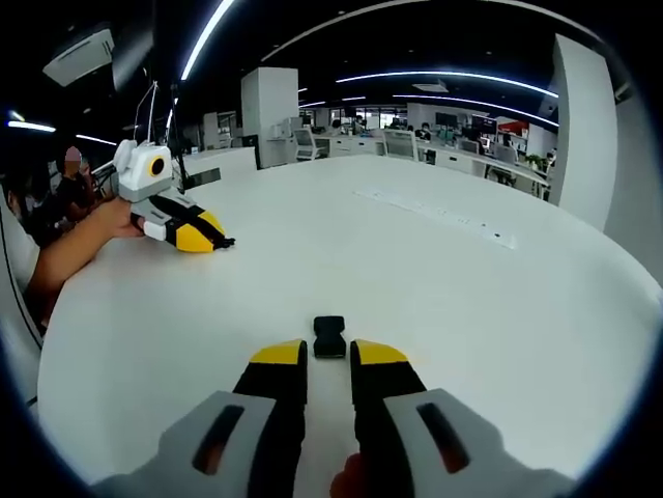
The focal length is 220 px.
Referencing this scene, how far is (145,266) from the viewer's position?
0.21m

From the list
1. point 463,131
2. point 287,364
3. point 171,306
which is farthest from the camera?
point 463,131

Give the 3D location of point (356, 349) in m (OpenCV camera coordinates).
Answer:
(0.014, 0.053, 0.107)

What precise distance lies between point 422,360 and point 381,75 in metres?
5.46

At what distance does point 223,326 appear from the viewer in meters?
0.14

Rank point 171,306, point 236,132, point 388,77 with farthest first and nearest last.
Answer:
1. point 236,132
2. point 388,77
3. point 171,306

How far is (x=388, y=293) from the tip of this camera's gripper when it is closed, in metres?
0.06

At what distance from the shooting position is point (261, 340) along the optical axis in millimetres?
136

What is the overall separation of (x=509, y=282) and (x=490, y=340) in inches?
3.59

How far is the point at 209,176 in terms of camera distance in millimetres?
1699

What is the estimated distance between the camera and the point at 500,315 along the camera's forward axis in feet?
0.45

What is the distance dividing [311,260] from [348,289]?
5.6 cm

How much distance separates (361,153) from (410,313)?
2.75 metres

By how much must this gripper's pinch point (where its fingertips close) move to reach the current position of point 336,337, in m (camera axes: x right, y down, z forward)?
(-0.008, 0.000, 0.002)

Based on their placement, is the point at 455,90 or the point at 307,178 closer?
the point at 307,178

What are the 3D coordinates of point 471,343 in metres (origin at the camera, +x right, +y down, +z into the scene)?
(0.100, 0.067, 0.122)

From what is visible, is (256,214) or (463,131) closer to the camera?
(256,214)

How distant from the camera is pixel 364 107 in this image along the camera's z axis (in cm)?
485.1

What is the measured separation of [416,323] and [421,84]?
19.085ft

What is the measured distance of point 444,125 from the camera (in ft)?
12.69

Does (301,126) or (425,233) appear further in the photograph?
(301,126)

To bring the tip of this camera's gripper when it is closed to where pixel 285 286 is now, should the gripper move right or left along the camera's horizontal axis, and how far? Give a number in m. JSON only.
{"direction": "left", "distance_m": 0.050}

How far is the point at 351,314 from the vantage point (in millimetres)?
157

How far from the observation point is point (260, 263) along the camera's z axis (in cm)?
21.7

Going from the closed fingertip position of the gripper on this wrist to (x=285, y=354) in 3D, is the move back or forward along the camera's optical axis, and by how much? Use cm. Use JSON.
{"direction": "back", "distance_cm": 3.1}

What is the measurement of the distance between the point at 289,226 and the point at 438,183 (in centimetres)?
43.4

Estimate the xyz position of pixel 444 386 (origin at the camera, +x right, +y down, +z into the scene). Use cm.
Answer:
(6.8, 8.2, 9.9)
